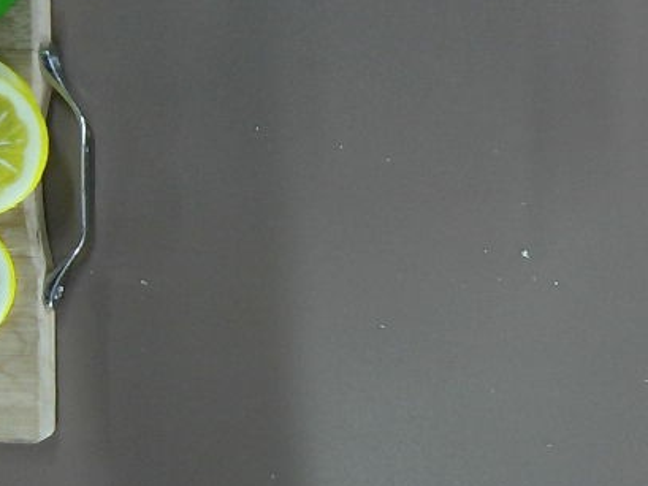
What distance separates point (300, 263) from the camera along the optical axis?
13.39 inches

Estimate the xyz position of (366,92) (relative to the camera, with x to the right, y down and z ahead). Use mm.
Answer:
(20, -68, 334)

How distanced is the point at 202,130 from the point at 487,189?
0.434 ft

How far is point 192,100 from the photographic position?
342mm

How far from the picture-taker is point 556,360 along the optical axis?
33.0 cm

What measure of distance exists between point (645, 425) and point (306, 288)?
0.17m

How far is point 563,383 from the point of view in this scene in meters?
0.33

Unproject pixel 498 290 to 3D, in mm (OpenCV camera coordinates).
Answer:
(80, 22, 331)

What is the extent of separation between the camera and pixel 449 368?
33.5cm

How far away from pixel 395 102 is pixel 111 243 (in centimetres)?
14.5

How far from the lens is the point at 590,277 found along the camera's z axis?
1.072 ft

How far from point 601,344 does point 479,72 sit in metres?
0.14

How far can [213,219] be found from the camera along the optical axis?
34.3 centimetres

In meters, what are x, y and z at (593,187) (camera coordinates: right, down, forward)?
(0.122, -0.025, 0.325)

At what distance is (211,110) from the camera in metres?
0.34

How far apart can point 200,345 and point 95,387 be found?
53mm

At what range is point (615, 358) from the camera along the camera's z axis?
32.7cm

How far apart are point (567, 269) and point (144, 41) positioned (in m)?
0.22
